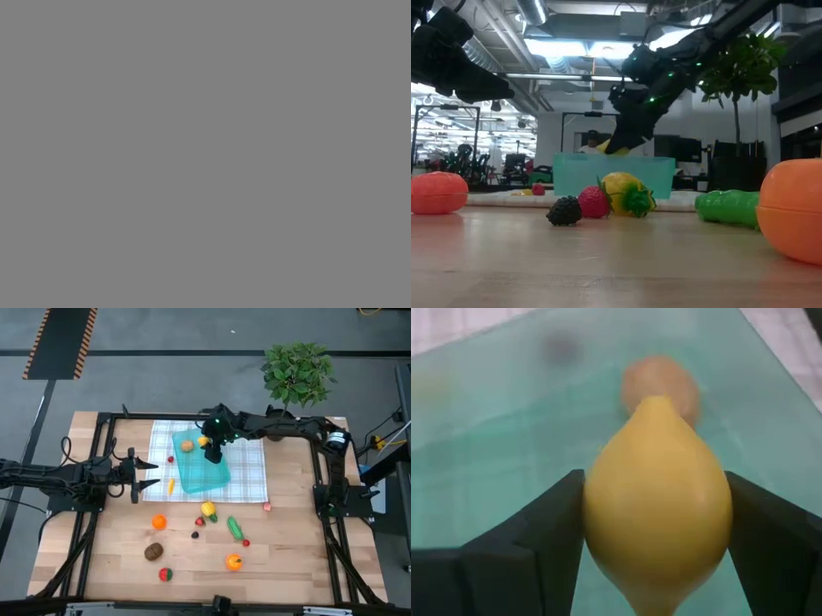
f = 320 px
the lemon at (656, 493) z-depth (m): 0.082
